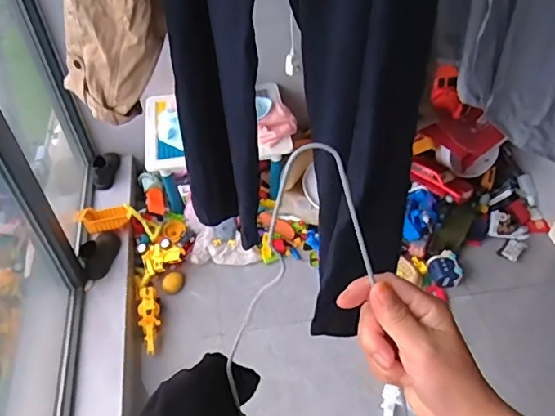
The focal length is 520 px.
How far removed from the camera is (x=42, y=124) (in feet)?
6.385

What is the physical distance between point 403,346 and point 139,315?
4.517ft

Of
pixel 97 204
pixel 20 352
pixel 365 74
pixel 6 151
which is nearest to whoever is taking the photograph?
pixel 365 74

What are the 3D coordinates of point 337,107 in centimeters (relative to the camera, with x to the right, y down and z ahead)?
(7.2, -12.0, 62.6)

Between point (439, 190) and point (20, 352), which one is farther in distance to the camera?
point (439, 190)

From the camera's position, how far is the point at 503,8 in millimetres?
987

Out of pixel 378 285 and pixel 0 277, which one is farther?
pixel 0 277

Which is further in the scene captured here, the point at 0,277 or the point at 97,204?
the point at 97,204

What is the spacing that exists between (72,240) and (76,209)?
16.2cm

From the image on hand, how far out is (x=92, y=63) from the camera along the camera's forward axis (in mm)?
767

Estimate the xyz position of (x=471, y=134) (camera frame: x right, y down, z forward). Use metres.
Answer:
(0.655, -0.249, 1.780)

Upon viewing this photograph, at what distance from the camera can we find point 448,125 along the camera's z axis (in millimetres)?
1815

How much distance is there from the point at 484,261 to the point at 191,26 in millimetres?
1410

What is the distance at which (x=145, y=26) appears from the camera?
0.724 metres

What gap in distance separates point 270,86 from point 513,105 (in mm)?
949

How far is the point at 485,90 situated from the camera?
3.594 ft

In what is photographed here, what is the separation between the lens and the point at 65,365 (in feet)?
4.838

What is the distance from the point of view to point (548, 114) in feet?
3.867

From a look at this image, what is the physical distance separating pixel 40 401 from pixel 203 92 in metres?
1.132

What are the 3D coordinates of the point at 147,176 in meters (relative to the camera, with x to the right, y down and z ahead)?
(-0.507, -0.121, 2.029)

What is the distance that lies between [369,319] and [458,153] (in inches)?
61.84

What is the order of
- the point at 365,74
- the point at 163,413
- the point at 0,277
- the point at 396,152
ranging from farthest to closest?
the point at 0,277
the point at 396,152
the point at 365,74
the point at 163,413

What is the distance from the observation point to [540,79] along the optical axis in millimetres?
1091
